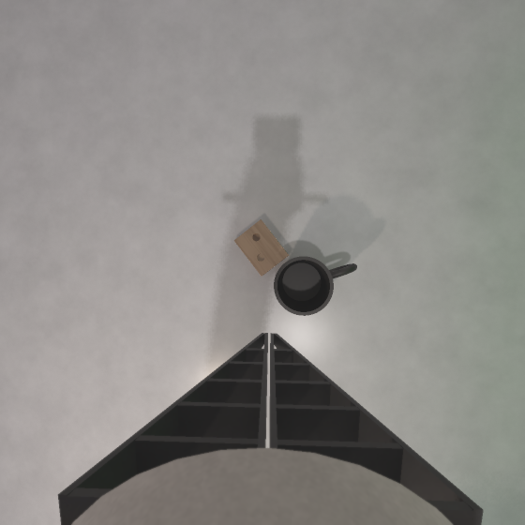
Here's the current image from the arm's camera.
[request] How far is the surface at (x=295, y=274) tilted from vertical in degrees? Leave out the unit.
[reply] 90
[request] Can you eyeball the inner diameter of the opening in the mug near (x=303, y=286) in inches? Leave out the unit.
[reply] 2.8
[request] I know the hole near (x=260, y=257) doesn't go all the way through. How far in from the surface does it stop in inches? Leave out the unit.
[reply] 0.2
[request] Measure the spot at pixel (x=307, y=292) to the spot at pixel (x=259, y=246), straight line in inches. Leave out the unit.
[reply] 4.2
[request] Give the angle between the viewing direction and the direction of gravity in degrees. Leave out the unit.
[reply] 6
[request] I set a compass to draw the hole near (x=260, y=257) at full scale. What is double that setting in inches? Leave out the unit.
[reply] 0.5
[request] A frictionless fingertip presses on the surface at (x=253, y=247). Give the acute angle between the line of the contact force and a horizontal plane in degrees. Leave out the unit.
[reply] 90
